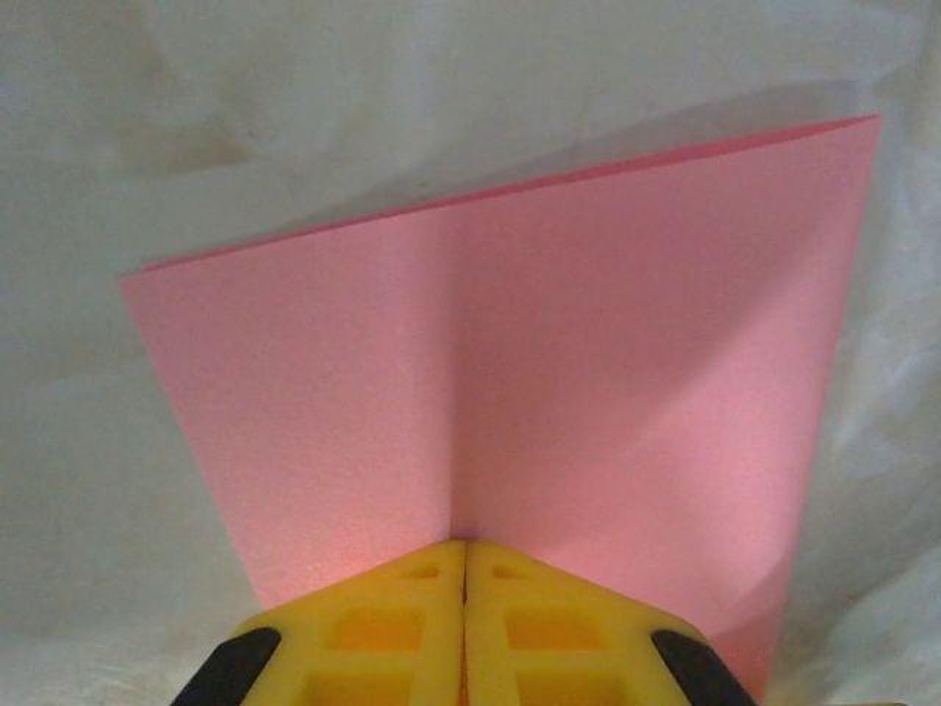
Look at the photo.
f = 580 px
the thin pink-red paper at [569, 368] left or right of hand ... right
